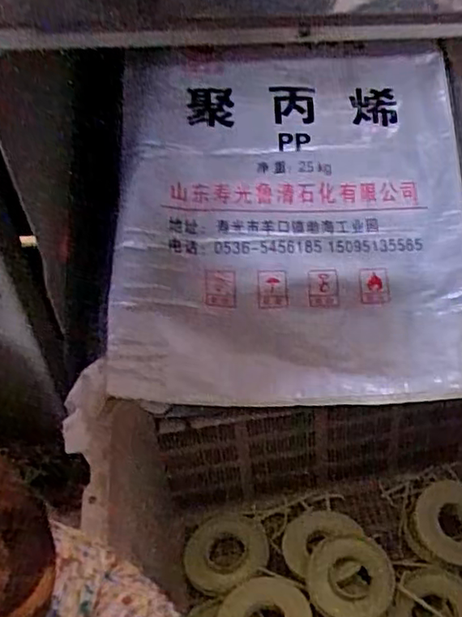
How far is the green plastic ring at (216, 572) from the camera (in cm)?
93.6
